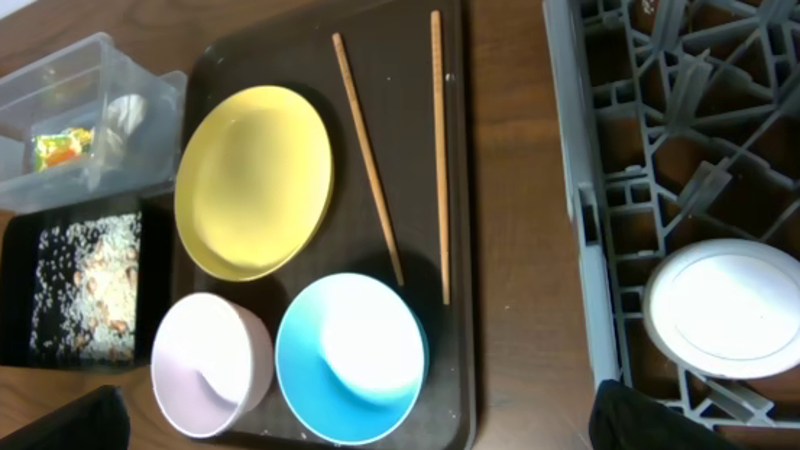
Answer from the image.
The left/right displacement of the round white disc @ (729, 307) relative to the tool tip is 15.5cm right.
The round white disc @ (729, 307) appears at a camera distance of 19.1cm.
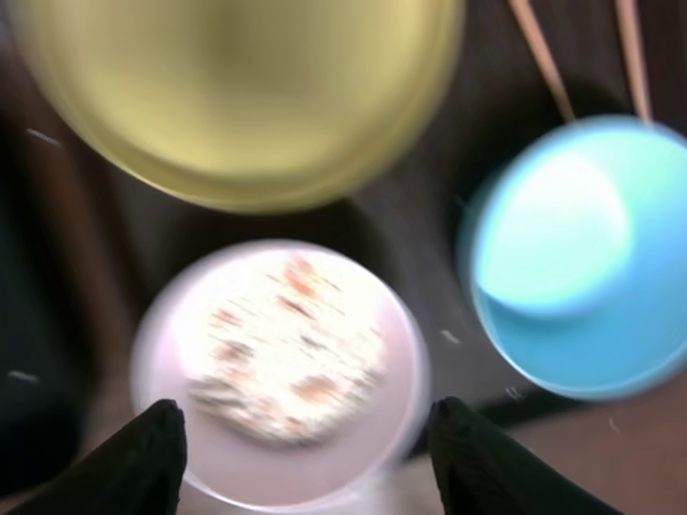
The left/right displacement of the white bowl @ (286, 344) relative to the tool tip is 0.7cm left.
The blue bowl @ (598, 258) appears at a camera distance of 24.3cm.
